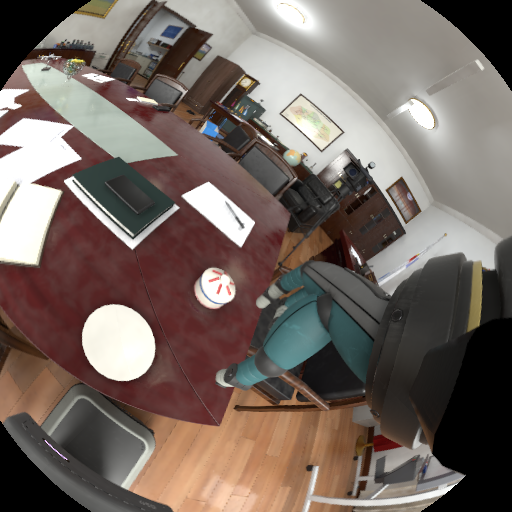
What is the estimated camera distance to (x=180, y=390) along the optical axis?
0.796 ft

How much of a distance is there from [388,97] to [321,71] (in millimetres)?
2330

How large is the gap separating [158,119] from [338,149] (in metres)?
4.992

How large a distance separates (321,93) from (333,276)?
5.992 meters

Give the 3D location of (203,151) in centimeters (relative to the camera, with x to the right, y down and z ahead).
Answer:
(-28.5, -56.8, 85.8)

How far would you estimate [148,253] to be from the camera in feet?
1.175

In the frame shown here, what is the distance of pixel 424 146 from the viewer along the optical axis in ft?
7.632

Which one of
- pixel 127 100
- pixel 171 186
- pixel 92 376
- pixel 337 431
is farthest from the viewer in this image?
pixel 337 431

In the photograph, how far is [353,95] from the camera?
316.7 cm

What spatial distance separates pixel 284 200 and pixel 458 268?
3.160m

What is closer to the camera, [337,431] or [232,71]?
[337,431]

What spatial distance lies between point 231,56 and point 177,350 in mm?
7468

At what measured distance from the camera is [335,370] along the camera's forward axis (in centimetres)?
67.8

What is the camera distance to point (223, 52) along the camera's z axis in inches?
123.05

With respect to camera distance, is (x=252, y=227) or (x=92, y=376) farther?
(x=252, y=227)

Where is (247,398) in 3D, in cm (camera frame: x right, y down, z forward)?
(-5.8, 97.7, 99.2)

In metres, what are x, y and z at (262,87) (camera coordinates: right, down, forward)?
(0.195, -5.059, 3.858)

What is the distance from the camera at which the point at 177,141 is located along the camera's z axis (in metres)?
0.737

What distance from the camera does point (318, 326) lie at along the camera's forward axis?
6.8 cm

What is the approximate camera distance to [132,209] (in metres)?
0.348

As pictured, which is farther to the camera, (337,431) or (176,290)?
(337,431)

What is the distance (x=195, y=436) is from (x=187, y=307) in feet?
3.159

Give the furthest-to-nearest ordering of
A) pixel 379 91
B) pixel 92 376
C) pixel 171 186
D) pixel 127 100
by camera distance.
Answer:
pixel 379 91 > pixel 127 100 > pixel 171 186 > pixel 92 376
